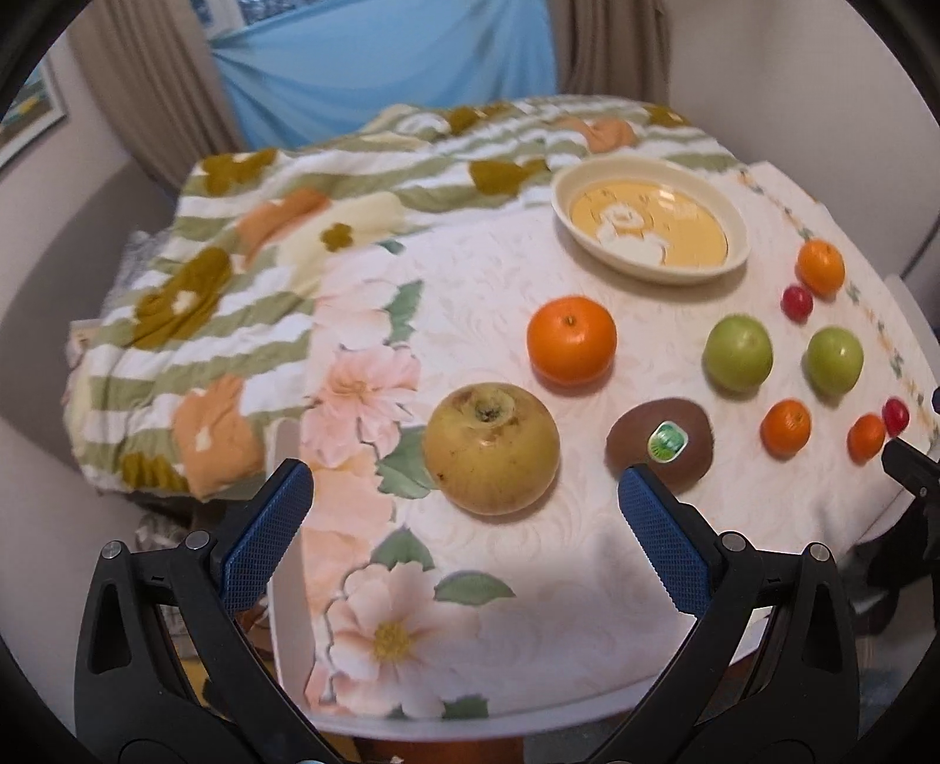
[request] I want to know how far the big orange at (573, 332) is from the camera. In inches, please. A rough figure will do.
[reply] Roughly 8 in from the viewpoint.
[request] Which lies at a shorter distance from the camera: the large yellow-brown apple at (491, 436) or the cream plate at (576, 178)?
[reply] Looks like the large yellow-brown apple.
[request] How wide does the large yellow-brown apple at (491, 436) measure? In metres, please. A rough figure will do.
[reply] 0.07 m, roughly.
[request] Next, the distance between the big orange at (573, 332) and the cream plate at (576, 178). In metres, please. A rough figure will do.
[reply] approx 0.22 m
